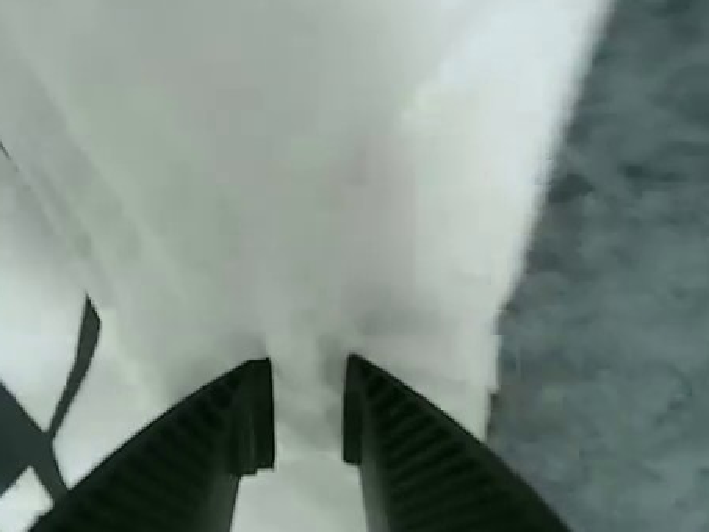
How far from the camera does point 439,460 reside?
4.11 inches

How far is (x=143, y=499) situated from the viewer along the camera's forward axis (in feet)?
0.313

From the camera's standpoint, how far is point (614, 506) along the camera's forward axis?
156 mm

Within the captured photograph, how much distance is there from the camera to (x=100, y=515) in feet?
0.301

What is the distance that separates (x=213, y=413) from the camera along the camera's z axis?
116mm

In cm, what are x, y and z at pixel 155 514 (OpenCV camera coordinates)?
(-2.6, 3.3, 9.3)

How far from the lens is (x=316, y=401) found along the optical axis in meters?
0.159

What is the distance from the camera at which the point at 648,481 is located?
0.151 m

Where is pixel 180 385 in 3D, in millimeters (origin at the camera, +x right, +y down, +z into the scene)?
(-38, 26, 154)

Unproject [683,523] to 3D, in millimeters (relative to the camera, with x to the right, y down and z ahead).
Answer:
(71, 56, 162)

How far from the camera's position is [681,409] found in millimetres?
138

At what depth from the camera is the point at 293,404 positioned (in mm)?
158
